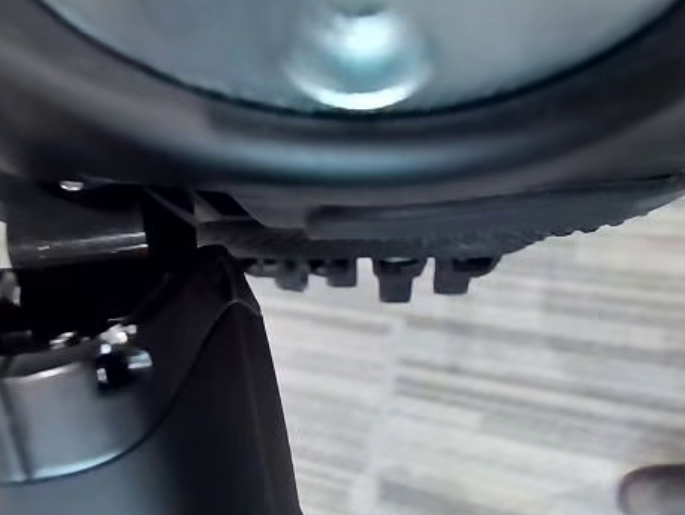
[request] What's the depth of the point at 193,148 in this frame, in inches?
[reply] about 2 inches
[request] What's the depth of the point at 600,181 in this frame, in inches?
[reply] about 3 inches
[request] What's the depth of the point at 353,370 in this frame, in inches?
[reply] about 24 inches
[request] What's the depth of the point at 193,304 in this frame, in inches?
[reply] about 2 inches
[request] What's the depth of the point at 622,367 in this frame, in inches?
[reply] about 22 inches
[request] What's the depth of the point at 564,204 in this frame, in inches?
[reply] about 3 inches
